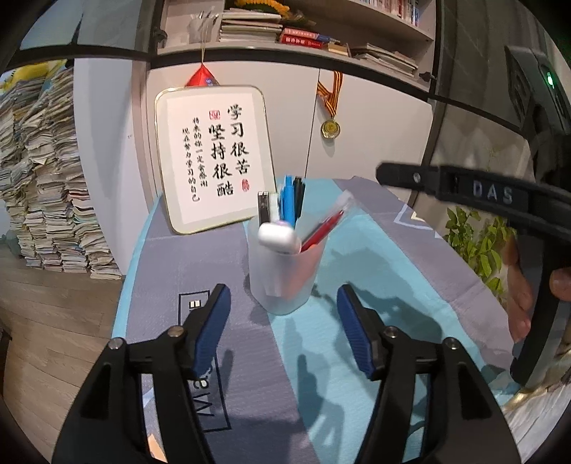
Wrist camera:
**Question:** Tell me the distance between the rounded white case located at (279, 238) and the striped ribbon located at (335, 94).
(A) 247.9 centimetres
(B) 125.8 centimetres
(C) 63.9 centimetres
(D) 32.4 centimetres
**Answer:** C

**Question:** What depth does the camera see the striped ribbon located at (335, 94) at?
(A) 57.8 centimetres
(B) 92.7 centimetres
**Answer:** A

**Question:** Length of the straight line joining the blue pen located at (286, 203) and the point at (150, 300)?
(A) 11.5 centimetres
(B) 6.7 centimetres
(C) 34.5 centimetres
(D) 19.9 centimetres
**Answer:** D

